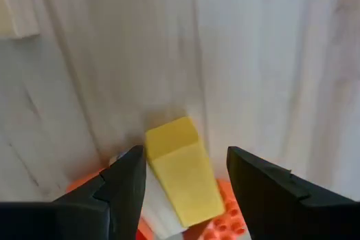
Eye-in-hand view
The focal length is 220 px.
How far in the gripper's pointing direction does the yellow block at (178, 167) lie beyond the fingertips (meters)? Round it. 0.01 m
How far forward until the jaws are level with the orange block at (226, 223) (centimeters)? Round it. 3 cm
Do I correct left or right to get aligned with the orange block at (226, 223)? Right
